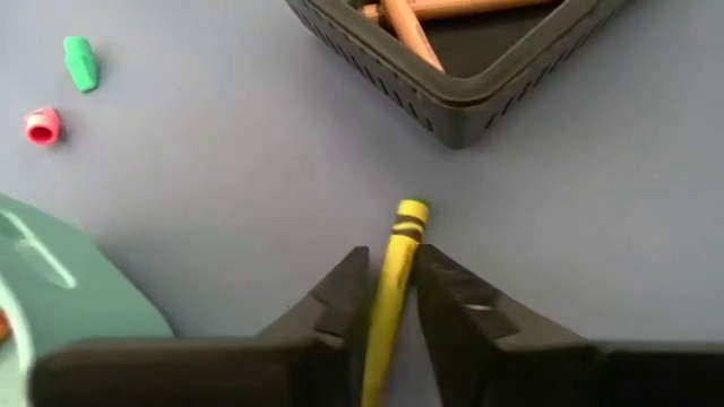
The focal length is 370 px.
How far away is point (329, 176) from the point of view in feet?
0.390

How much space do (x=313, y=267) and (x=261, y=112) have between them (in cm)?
6.1

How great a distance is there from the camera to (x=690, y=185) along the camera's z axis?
3.74 inches

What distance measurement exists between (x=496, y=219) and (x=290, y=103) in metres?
0.081

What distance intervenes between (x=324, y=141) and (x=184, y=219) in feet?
0.179

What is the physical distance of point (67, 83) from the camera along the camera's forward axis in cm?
16.3

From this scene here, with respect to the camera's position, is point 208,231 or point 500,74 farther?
point 208,231

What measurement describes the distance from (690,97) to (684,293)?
0.055 metres

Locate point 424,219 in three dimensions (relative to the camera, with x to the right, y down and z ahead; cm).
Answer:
(1.8, 0.4, 10.4)

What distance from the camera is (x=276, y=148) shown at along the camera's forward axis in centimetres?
12.7

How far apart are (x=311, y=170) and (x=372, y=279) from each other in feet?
0.176

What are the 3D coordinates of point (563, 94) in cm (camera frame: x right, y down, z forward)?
(6.1, -3.3, 11.1)

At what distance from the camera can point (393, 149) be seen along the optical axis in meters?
0.117

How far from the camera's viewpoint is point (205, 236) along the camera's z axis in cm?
12.2

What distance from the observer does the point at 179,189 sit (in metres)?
0.130

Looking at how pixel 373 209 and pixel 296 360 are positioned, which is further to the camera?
pixel 373 209

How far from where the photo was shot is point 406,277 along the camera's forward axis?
9.9 cm

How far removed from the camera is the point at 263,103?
135 mm

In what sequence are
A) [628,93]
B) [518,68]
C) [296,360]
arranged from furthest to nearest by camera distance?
1. [628,93]
2. [518,68]
3. [296,360]

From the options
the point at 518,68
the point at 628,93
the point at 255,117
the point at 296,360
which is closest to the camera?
the point at 296,360

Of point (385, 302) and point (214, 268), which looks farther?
point (214, 268)

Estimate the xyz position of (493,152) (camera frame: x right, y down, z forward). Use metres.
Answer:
(0.040, -0.016, 0.110)

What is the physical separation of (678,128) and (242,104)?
137mm
